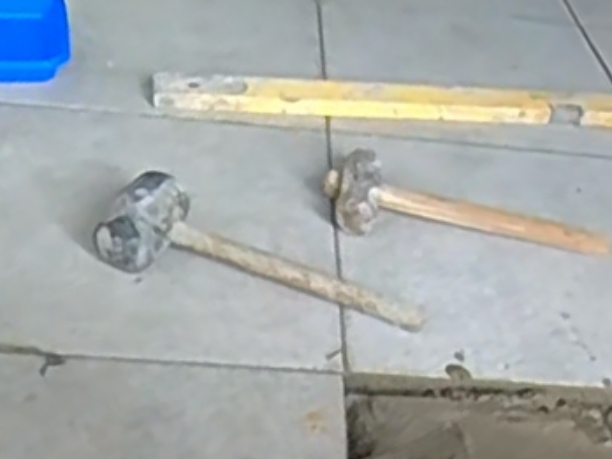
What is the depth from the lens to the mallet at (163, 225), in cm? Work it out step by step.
Edge pixels: (134, 179), (416, 329)
Actual size across the line of sight: about 27.9 cm
Size in pixels = sqrt((416 - 134)^2 + (329 - 179)^2) = 319 px
Focal length: about 980 px
Depth = focal length * actual size / size in pixels = 980 * 27.9 / 319 = 85.7 cm
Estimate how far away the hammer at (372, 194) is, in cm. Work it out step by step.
Edge pixels: (345, 157), (607, 253)
Actual size across the line of sight: about 28.4 cm
Size in pixels = sqrt((607 - 345)^2 + (253 - 157)^2) = 279 px
Depth = focal length * actual size / size in pixels = 980 * 28.4 / 279 = 99.8 cm
